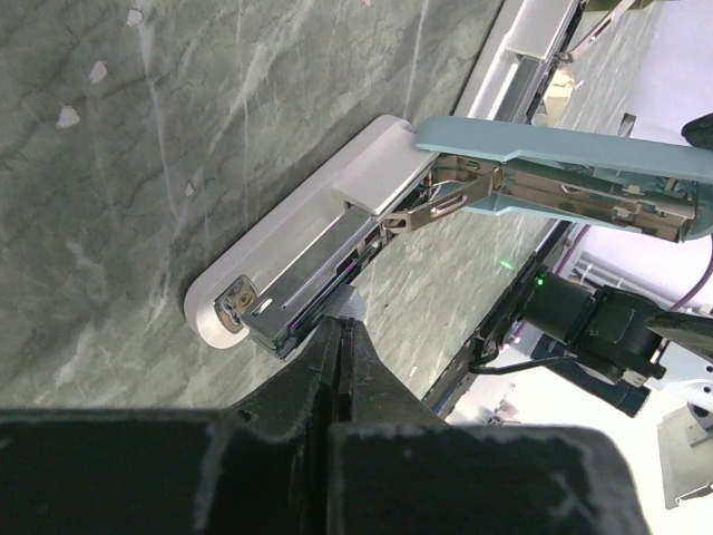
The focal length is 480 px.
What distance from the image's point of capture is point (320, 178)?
0.159 meters

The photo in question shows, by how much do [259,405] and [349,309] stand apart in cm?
7.7

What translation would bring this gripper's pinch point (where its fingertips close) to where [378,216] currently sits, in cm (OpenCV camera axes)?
(1.0, -3.5, 0.5)

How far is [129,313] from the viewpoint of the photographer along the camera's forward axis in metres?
0.132

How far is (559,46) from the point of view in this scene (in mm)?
208

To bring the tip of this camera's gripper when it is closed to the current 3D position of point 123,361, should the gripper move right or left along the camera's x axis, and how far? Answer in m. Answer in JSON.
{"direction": "left", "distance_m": 0.063}

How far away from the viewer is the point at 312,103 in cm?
14.9

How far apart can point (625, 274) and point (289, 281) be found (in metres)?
0.777

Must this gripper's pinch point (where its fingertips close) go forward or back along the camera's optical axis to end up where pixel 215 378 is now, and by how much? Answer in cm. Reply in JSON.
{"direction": "forward", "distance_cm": 2.7}

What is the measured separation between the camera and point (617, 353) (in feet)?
1.464

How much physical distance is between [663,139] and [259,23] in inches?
25.98

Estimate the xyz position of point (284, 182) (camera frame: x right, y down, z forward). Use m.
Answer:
(-0.023, -0.027, 0.156)

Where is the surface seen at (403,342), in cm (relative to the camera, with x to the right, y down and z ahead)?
(3.2, 5.0, 32.0)

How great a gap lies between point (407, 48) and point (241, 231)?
0.293ft

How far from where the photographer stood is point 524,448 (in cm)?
3.2

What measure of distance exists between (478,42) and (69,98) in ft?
0.570

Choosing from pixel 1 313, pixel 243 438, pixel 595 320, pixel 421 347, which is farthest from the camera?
pixel 595 320

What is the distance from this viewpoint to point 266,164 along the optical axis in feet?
0.479

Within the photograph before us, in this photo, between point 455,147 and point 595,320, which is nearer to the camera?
point 455,147

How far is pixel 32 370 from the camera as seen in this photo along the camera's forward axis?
11.7 cm

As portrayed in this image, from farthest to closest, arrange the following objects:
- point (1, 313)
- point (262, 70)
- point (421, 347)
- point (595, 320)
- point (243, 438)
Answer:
point (595, 320) → point (421, 347) → point (262, 70) → point (1, 313) → point (243, 438)

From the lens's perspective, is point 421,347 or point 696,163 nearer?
point 696,163

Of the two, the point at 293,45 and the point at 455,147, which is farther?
the point at 455,147

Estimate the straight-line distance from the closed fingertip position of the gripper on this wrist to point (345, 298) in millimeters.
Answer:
10

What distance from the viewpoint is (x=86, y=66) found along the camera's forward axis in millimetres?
95

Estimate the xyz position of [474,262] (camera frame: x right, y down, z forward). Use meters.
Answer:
(0.088, -0.004, 0.359)

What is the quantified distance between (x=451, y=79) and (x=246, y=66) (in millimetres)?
113
